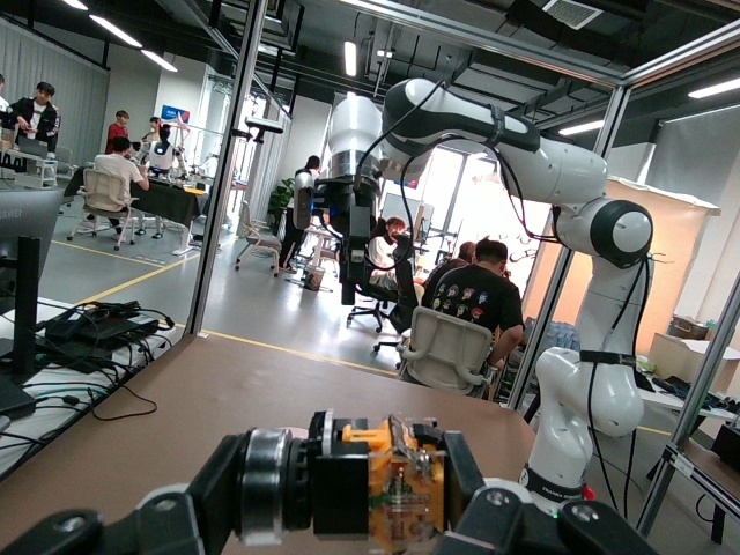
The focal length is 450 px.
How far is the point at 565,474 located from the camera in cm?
88.2

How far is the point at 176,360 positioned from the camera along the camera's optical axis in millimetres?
1309

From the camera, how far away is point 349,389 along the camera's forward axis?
4.710ft

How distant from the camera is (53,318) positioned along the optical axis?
3.905 feet

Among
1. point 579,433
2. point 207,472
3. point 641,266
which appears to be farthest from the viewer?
point 579,433

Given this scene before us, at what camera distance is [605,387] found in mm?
796

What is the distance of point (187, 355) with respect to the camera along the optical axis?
1.364 metres

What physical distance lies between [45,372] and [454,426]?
1093mm

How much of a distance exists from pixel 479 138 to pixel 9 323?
50.75 inches

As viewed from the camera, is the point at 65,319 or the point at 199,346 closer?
the point at 65,319

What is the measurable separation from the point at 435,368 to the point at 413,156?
6.112 ft

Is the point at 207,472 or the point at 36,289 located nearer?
the point at 207,472

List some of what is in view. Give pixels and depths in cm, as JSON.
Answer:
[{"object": "switch", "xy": [387, 491], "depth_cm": 13.4}]

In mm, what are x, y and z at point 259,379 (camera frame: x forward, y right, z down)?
(1331, -340, 290)

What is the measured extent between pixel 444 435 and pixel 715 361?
1.863 meters

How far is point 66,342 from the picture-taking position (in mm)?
1165

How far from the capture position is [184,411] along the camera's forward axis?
1.064 metres

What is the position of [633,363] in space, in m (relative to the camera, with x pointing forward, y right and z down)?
(0.810, 0.472, 0.148)
